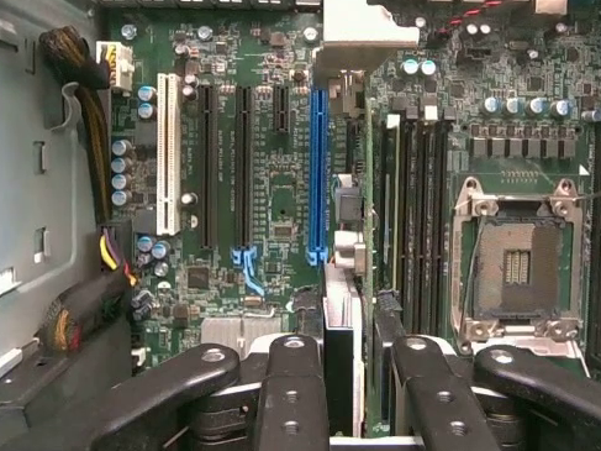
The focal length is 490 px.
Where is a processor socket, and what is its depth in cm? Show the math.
Location: (516, 261)
Edge pixels: (452, 265), (582, 267)
Apparent span = √((582 − 452)² + (267 − 265)²) = 130 px
Real span ≈ 7.7 cm
Depth = focal length × real span / apparent span = 490 × 7.7 / 130 = 29.0 cm
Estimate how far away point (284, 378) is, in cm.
9.2
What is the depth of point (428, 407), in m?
0.08
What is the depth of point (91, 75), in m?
0.21
